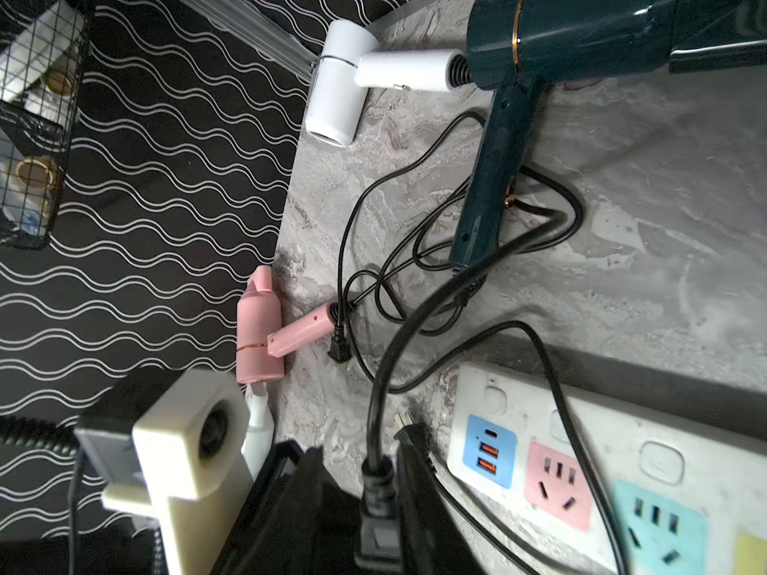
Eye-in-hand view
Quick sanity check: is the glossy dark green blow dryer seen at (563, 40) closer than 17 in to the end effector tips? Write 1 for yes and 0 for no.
1
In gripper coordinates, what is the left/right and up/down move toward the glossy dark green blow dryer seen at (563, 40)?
4.9 in right, 4.9 in up
